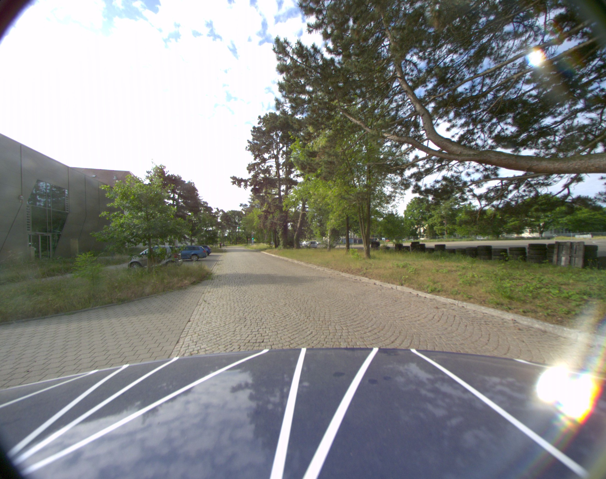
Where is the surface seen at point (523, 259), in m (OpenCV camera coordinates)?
(10.60, 0.86, 10.28)

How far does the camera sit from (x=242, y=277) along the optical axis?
416 inches

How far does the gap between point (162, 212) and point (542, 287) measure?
14.1 metres

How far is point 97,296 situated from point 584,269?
17.4 m

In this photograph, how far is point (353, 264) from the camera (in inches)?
452

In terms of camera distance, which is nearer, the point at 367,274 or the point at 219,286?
the point at 219,286

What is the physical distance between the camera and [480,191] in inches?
371

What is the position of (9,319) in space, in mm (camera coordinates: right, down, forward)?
(-6227, 1632, 4498)

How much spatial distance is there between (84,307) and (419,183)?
13885mm

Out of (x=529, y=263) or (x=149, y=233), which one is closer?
(x=149, y=233)

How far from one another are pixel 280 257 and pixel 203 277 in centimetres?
1204

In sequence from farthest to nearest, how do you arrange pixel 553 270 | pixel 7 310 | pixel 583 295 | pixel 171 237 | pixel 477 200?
pixel 171 237, pixel 477 200, pixel 553 270, pixel 583 295, pixel 7 310

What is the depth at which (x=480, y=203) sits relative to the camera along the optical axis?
10.2 m

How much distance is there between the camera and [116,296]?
19.9 ft

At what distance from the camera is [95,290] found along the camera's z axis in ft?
20.1

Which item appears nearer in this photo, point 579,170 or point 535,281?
point 579,170

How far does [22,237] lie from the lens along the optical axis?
17382 mm

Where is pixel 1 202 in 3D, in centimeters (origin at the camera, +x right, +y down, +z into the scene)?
(-2264, -293, 1590)

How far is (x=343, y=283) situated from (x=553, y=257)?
9.31 m

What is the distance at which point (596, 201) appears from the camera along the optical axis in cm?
800

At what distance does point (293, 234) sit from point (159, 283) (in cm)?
3078

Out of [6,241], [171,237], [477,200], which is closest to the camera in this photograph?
[477,200]

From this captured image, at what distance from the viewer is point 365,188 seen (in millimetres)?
10020
